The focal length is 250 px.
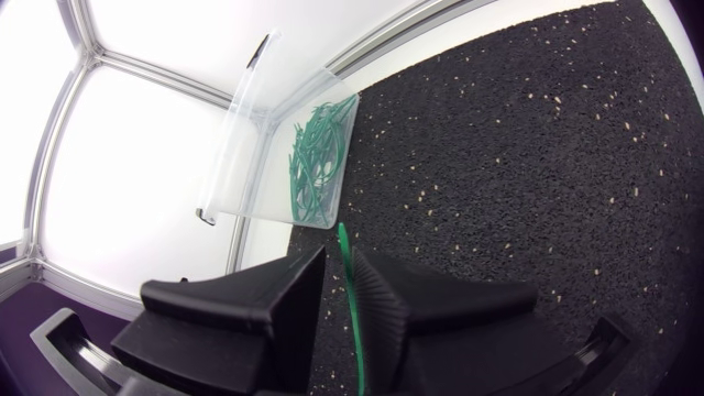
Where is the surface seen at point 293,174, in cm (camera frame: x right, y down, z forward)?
(-6.3, -1.5, 32.0)

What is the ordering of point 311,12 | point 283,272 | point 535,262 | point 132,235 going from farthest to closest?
1. point 132,235
2. point 311,12
3. point 535,262
4. point 283,272

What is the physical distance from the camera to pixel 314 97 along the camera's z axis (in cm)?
34.5

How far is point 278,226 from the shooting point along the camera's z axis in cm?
54.4

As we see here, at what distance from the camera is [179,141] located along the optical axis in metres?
0.667

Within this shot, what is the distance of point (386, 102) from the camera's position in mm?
338

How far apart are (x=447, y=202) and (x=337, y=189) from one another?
0.177m

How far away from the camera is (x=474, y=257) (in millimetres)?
180

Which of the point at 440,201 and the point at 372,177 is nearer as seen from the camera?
the point at 440,201

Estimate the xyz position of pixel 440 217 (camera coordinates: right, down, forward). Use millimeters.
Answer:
(93, 30, 221)

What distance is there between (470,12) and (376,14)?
0.564 feet

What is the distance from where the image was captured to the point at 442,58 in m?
0.269

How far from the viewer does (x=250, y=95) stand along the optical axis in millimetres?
264

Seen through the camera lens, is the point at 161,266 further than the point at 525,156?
Yes

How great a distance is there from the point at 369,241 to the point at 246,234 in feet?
1.855

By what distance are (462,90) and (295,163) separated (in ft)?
0.733

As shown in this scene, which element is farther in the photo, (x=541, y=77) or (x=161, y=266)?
(x=161, y=266)

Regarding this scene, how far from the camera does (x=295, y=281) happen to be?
0.060 meters

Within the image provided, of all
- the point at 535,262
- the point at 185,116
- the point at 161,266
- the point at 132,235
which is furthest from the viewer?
the point at 185,116

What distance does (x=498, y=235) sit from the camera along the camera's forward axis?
168 millimetres

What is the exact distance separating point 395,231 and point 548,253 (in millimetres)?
160

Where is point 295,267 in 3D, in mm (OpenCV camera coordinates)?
(-14, 24, 70)

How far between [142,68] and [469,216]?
926 mm
